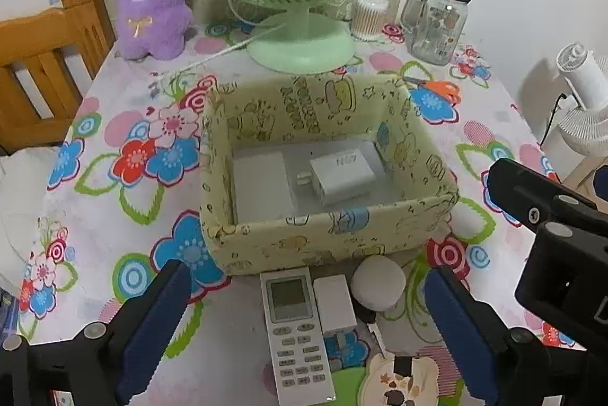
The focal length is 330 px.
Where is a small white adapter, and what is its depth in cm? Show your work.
Position in the image: (334, 303)
Endpoints: (317, 308), (351, 300)
Span in the image = sqrt((351 - 317)**2 + (308 - 300)**2) = 35 px
Physical span ~ 2.8 cm
Depth = focal length * physical span / span in the image = 330 * 2.8 / 35 = 26.4 cm
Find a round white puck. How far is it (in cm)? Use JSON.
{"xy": [379, 282], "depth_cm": 27.1}
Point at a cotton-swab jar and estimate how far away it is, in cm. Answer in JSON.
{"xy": [368, 16], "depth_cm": 49.3}
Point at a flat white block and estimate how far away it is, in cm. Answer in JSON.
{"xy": [262, 189], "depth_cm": 30.2}
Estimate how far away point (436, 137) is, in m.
0.403
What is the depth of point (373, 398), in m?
0.214
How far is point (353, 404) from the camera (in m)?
0.217
